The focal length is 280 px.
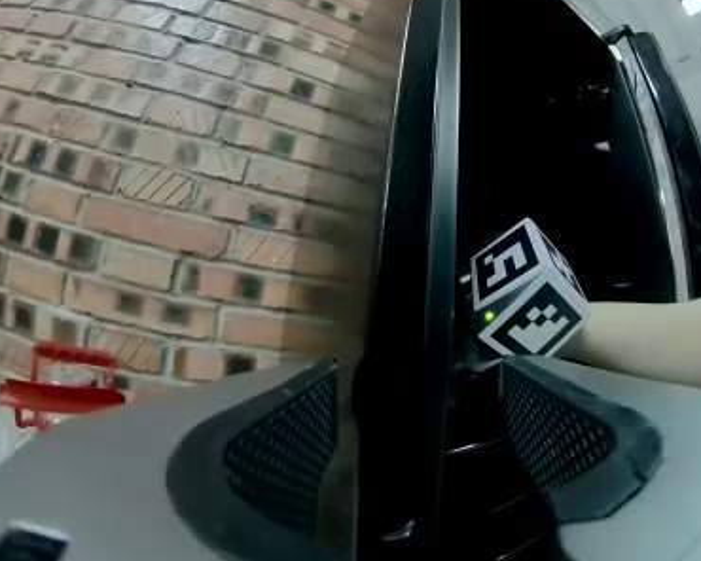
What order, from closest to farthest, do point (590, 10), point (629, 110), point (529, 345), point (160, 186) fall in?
point (529, 345) → point (629, 110) → point (160, 186) → point (590, 10)

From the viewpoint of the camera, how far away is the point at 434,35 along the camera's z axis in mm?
112

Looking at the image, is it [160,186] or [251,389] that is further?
[160,186]

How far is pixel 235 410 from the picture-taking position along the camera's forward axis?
8.5cm

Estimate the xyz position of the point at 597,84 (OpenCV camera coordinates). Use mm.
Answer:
(344, -269, 241)

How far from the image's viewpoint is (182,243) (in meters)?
0.41

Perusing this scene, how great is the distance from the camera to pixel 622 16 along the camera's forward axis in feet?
2.94

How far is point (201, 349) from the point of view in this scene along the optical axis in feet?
1.39

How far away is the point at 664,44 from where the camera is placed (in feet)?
2.98

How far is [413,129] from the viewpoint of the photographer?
11.7cm

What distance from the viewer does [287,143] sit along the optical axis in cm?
44.8

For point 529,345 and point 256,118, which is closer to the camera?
point 529,345

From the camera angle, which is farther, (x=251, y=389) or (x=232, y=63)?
(x=232, y=63)

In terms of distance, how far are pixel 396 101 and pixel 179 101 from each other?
453 millimetres

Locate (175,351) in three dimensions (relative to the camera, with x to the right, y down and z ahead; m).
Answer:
(-0.253, 0.109, 0.412)

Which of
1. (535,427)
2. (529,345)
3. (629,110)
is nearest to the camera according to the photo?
(535,427)

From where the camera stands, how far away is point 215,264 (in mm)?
426

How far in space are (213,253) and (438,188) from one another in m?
0.40

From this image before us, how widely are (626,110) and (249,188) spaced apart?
1.885 ft

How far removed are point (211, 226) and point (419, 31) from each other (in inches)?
15.53

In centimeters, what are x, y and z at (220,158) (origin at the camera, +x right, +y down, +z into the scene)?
(-21.1, -17.9, 42.1)

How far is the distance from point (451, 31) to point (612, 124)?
0.33m

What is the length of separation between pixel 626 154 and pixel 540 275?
0.971 ft
